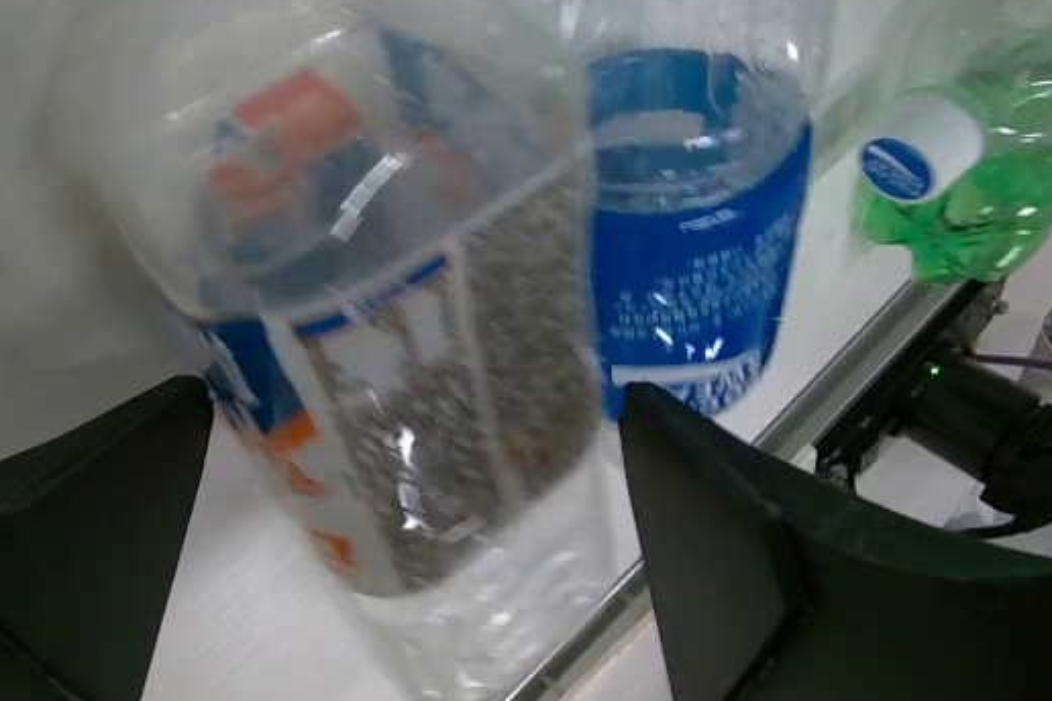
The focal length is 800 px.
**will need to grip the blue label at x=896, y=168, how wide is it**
24 millimetres

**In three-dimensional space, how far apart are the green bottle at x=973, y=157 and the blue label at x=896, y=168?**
24 millimetres

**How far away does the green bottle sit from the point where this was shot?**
255 millimetres

